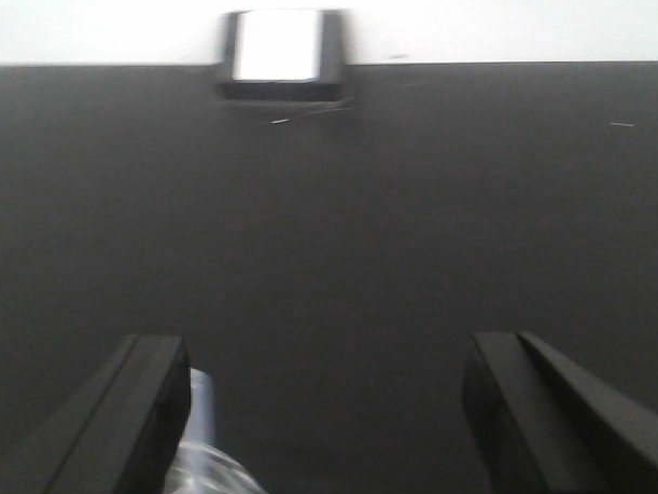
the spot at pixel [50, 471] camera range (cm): 7
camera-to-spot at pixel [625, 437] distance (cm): 7
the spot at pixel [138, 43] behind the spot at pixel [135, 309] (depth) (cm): 27
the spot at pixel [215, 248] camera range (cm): 44
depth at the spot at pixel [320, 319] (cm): 38
